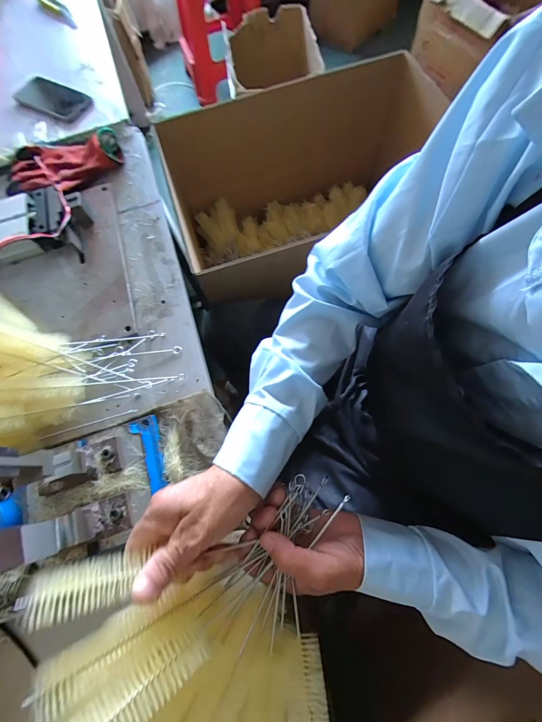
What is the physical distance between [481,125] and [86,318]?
0.51 m

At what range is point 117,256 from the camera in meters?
0.52

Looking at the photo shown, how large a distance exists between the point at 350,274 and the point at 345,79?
0.68 meters

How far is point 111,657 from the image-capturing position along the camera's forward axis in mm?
238

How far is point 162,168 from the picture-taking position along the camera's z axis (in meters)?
0.64

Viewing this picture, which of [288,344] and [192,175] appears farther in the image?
[192,175]

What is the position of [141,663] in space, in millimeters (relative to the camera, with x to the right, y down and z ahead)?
(-97, 227, 237)

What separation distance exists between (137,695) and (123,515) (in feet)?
0.53

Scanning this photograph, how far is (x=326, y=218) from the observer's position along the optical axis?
90.5 centimetres

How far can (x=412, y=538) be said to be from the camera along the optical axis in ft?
1.07

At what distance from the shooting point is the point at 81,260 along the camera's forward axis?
523 millimetres

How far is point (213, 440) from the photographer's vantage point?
416 mm

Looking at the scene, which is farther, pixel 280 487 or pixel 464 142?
pixel 280 487

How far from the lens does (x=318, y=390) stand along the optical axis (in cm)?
32.0

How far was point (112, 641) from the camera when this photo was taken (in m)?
0.24

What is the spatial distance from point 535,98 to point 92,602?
1.366 ft

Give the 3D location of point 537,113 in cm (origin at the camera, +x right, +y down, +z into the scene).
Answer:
(13.2, -12.2, 15.5)

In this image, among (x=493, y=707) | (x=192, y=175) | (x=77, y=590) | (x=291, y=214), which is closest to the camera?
(x=77, y=590)

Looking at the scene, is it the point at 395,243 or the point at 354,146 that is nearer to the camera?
the point at 395,243

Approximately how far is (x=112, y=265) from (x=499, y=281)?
52.2 centimetres

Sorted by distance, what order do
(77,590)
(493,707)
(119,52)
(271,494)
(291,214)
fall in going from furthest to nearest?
(119,52) > (291,214) > (493,707) > (271,494) > (77,590)

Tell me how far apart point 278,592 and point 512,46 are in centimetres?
44.4

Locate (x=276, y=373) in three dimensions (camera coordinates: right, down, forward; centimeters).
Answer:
(0.5, 1.3, 32.3)
